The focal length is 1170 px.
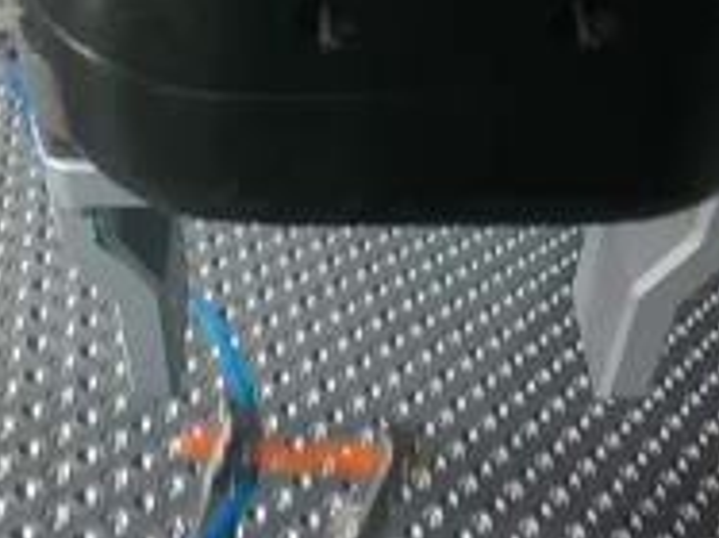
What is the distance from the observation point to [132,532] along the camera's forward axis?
0.384 m

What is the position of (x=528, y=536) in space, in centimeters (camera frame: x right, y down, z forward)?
(6.4, 10.2, 44.9)

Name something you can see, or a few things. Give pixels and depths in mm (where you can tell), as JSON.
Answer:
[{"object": "blue cable", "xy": [228, 359]}, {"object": "clip", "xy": [305, 455], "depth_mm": 192}]

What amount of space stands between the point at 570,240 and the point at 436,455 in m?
0.247

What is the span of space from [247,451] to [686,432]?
15.78 inches

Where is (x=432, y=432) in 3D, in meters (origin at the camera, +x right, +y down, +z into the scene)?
(0.030, 0.068, 0.486)

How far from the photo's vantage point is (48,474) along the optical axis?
1.307ft

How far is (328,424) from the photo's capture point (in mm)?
466

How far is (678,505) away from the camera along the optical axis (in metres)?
0.498

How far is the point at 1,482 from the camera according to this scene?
0.385 m

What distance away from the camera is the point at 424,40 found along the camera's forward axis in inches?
3.25

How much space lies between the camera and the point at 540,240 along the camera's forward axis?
67.1 cm

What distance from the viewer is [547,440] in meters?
0.507

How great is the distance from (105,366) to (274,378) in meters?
0.072

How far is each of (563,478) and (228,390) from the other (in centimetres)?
14.4
